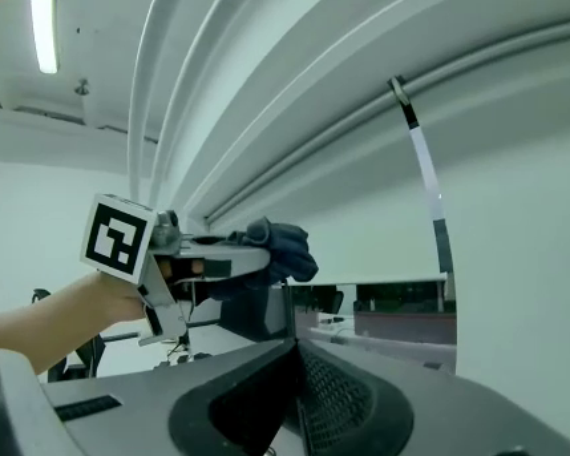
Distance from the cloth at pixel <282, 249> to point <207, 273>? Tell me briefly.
Just about 9.0 centimetres.

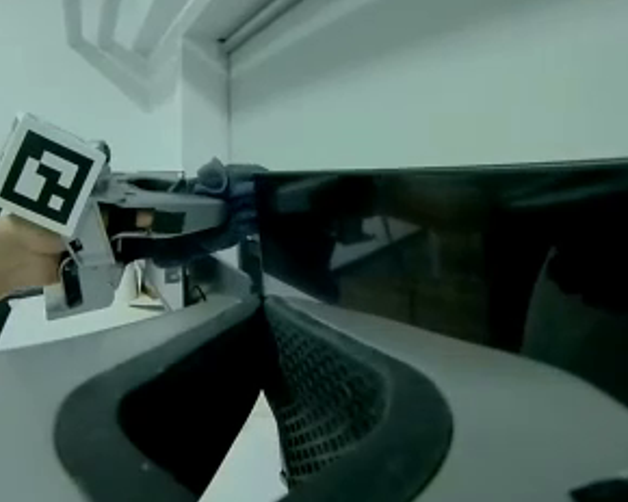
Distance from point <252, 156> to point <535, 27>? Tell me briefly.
Just about 101.2 centimetres.

